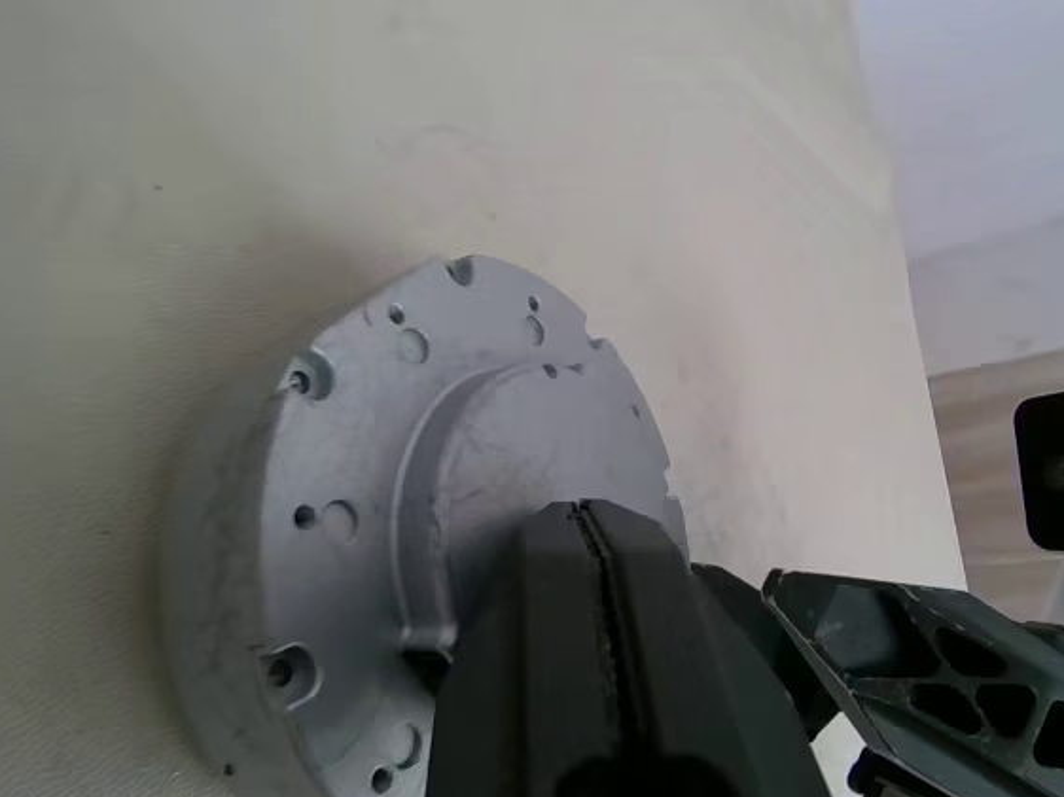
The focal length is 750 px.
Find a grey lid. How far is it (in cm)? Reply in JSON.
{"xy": [373, 570], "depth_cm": 9.2}
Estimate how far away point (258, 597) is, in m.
0.081
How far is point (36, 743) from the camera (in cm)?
9.0
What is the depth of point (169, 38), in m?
0.121
